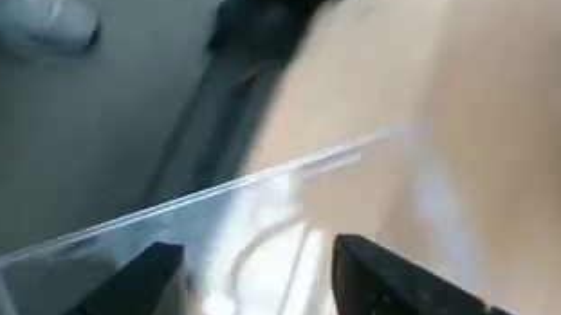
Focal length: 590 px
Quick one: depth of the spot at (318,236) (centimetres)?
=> roughly 16.4 centimeters
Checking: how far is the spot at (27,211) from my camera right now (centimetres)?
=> roughly 74.5 centimeters
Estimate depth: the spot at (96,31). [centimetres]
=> roughly 84.7 centimeters
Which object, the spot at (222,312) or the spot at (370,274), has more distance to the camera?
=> the spot at (222,312)
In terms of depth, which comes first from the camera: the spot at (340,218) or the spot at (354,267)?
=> the spot at (354,267)
